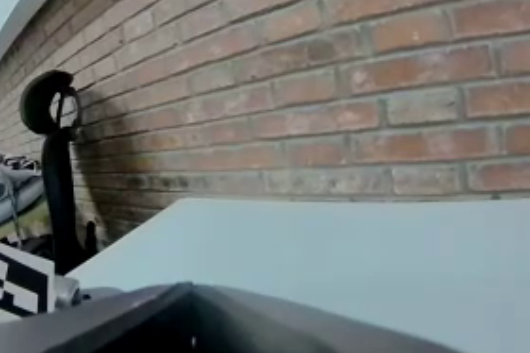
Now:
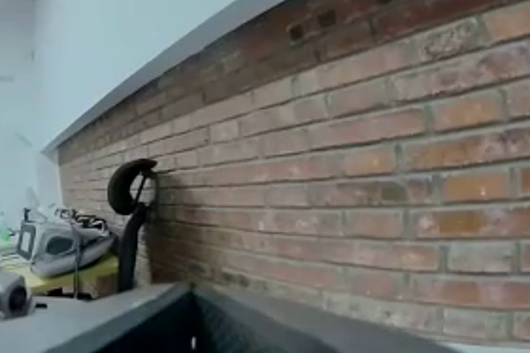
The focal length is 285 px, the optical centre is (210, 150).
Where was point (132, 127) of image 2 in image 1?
[45, 50]
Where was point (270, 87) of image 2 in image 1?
out of view
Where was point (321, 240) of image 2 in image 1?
[253, 118]
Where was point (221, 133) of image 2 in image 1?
[135, 28]
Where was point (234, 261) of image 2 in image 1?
[170, 163]
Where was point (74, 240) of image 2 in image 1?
[6, 185]
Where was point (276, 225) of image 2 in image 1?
[205, 113]
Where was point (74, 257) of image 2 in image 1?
[9, 203]
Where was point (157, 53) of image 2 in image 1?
out of view
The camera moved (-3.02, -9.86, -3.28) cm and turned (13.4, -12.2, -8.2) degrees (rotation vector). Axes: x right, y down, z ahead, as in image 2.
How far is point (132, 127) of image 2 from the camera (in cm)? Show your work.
Match in image 1: (45, 50)
Lens distortion: too large to triangulate
Estimated depth ≈ 111.5 cm
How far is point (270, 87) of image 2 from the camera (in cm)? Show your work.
Match in image 1: out of view, so can't triangulate
Estimated depth ≈ 61.4 cm
